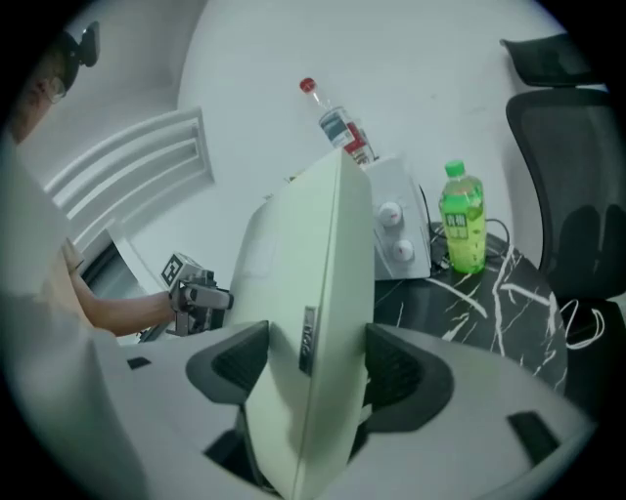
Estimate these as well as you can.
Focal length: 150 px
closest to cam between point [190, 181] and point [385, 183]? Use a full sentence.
For point [190, 181] versus point [385, 183], closer to the camera is point [385, 183].
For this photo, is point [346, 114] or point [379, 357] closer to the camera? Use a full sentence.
When point [346, 114] and point [379, 357] are compared by distance to the camera, the closer is point [379, 357].
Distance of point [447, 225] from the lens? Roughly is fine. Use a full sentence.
The depth of point [447, 225] is 20 centimetres.
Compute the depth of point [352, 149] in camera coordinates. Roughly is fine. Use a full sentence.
Point [352, 149] sits 25 centimetres from the camera.
